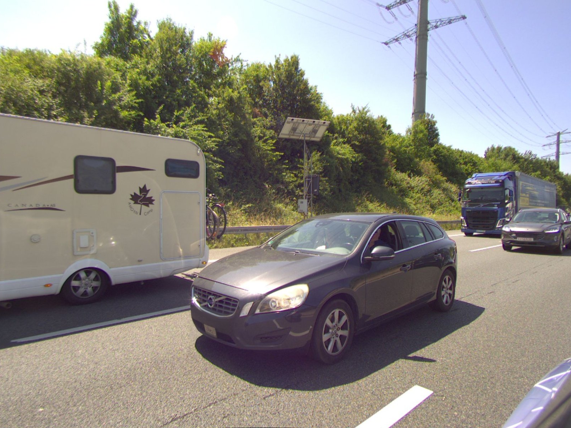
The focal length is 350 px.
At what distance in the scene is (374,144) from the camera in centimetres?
3834

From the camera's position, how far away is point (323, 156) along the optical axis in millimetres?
26970

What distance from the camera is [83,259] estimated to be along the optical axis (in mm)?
5316

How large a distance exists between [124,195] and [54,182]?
1.04 m

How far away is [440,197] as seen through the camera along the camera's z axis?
133 feet

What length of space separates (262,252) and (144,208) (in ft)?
9.37

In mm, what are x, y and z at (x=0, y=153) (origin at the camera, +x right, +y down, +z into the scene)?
(-3856, -784, 4546)

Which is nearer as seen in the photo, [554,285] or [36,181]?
[36,181]

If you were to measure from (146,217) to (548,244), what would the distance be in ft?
45.7

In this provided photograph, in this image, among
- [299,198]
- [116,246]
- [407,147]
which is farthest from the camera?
[407,147]

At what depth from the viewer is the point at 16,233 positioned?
4.71 meters

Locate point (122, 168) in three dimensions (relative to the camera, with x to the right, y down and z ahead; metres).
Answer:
(-2.71, -0.73, 5.70)

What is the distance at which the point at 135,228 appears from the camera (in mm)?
5917

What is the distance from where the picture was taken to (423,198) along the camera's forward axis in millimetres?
38472

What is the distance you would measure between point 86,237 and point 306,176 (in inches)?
656

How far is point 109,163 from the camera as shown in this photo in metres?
5.61

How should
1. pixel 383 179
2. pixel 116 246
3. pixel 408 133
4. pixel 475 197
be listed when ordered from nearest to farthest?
pixel 116 246
pixel 475 197
pixel 383 179
pixel 408 133

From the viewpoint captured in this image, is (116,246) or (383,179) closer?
(116,246)

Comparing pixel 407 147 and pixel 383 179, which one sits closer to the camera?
pixel 383 179

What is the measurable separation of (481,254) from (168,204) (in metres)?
10.9

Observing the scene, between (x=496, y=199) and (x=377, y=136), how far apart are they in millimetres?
15567

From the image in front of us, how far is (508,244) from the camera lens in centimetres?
1445

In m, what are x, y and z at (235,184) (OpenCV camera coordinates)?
(-3.12, -1.73, 21.70)
